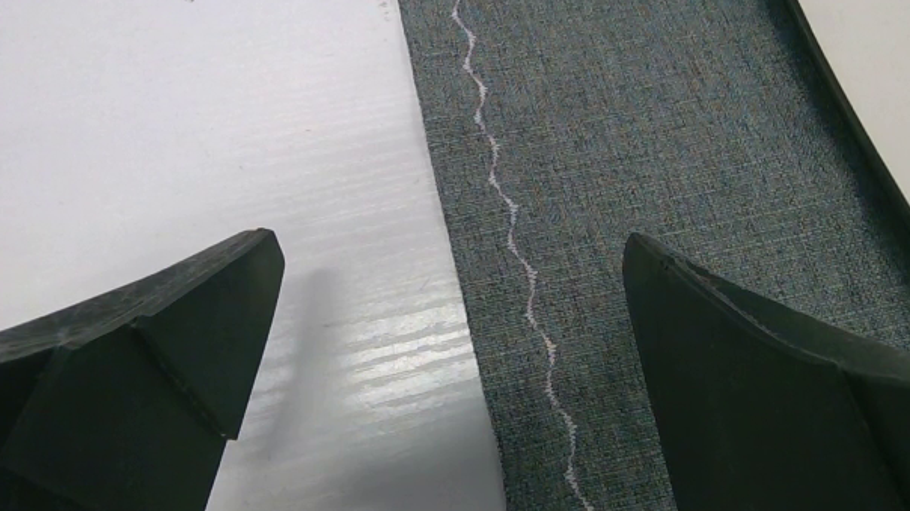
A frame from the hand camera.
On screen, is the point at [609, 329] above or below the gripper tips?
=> below
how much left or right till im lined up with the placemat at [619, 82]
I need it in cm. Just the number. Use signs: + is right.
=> +5.6
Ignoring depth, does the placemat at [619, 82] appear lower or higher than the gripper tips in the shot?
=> higher
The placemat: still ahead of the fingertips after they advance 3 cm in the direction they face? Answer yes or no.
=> yes
